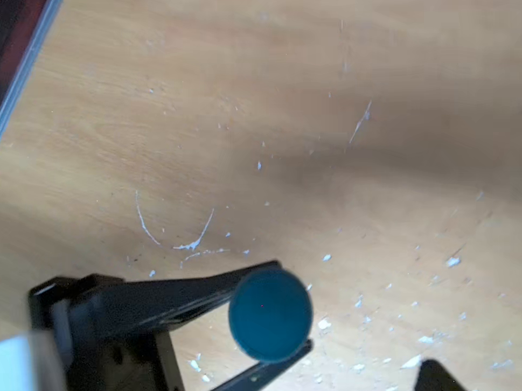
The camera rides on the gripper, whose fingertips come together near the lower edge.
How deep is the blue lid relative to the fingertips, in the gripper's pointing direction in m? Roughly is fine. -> 0.04 m
